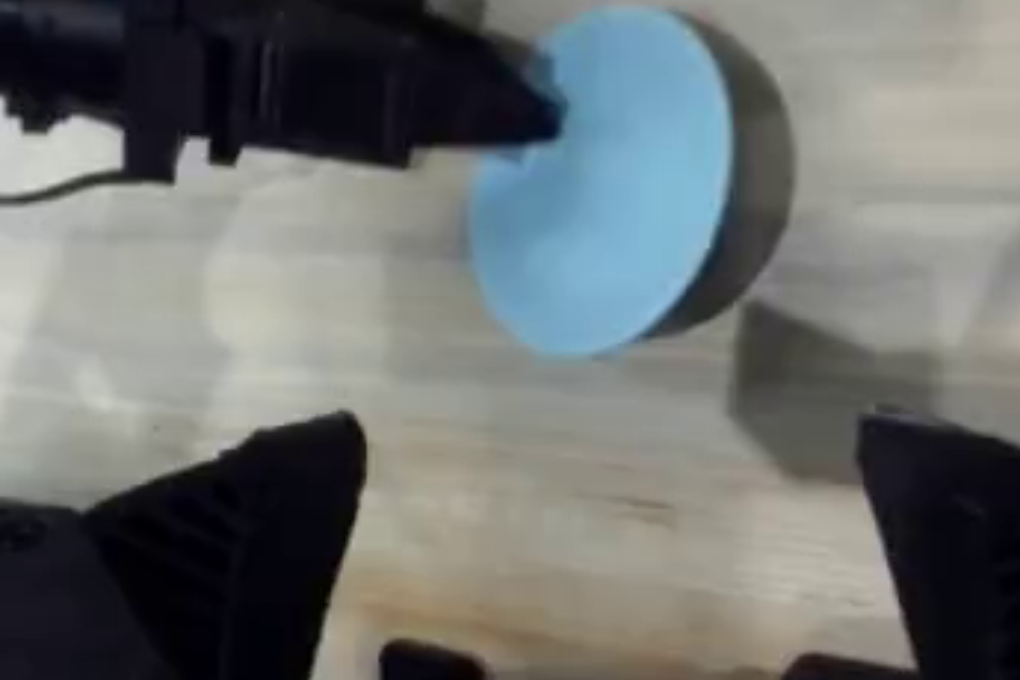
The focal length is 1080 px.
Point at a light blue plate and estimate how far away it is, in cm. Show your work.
Location: (601, 205)
Opposite edges: (527, 343), (687, 23)
Size in the image = sqrt((687 - 527)**2 + (343 - 23)**2) = 358 px
True size ~ 11.3 cm
Depth = focal length * true size / size in the image = 1080 * 11.3 / 358 = 34.1 cm
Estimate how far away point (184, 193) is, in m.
0.452
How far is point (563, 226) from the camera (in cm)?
35.7
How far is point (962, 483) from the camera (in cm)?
16.0
